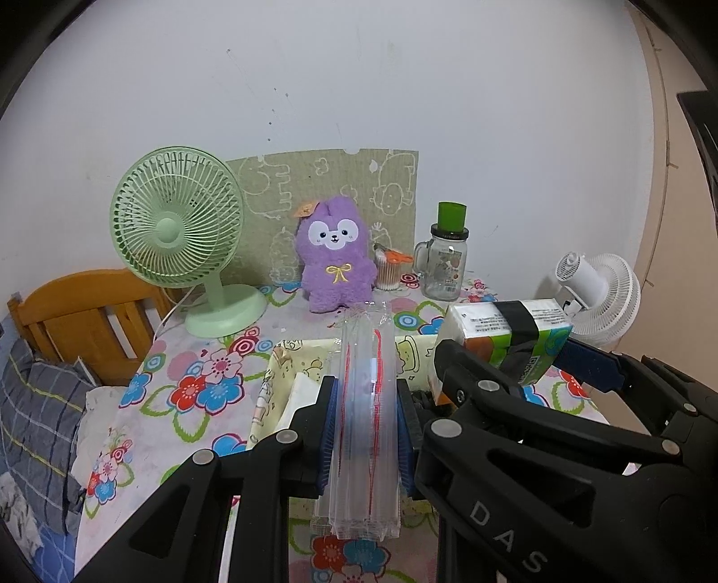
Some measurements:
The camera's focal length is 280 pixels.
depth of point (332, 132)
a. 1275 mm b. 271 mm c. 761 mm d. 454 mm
d
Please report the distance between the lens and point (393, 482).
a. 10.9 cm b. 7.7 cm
b
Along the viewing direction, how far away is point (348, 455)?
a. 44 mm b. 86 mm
b
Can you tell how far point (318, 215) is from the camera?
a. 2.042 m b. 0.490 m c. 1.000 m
b
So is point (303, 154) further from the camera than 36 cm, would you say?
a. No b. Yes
b
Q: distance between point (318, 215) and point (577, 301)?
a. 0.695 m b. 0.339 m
a
